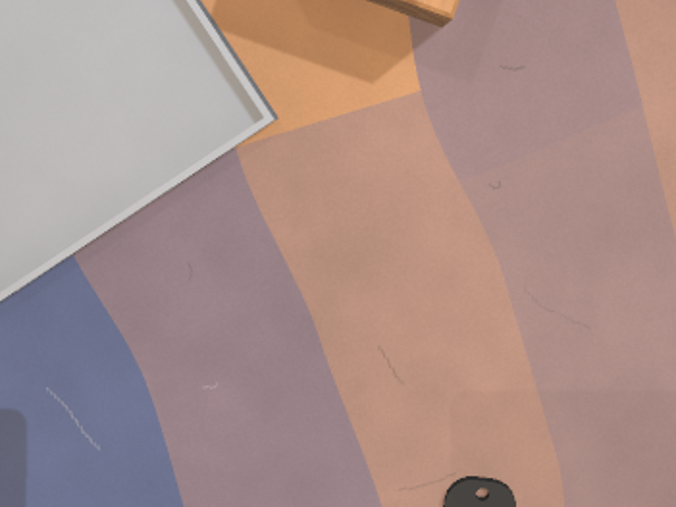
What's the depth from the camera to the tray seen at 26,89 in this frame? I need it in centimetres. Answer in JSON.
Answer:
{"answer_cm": 26.5}
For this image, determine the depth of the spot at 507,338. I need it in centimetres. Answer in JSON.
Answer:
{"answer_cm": 27.5}
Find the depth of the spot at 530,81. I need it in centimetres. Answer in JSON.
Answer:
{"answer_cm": 26.0}
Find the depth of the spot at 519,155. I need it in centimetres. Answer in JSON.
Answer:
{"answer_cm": 26.4}
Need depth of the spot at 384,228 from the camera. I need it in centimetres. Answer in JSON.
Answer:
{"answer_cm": 27.0}
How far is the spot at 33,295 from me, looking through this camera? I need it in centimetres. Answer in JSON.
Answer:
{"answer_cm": 28.0}
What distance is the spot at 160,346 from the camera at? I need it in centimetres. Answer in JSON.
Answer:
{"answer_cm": 28.0}
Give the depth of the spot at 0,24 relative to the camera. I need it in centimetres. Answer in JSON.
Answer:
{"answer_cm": 26.2}
